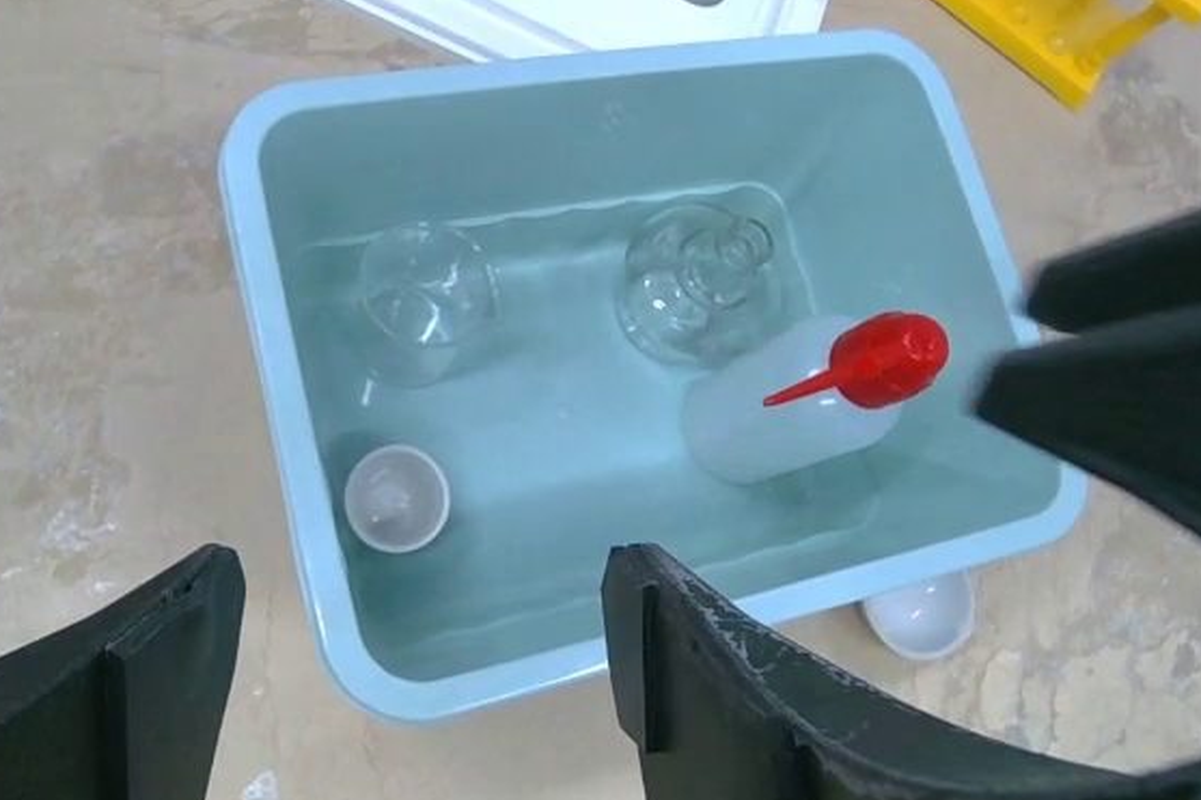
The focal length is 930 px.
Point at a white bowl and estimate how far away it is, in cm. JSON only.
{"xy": [923, 615], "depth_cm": 46.3}
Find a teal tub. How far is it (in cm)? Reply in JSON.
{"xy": [535, 152], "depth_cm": 38.2}
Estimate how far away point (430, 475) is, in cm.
40.0
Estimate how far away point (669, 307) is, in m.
0.432
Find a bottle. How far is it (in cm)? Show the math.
Position in the image: (695, 298)
Edge pixels: (697, 203), (697, 365)
Span in pixels = 365 - 203 = 162 px
Physical span ≈ 7.8 cm
Depth = focal length * physical span / span in pixels = 930 * 7.8 / 162 = 44.8 cm
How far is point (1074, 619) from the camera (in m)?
0.498
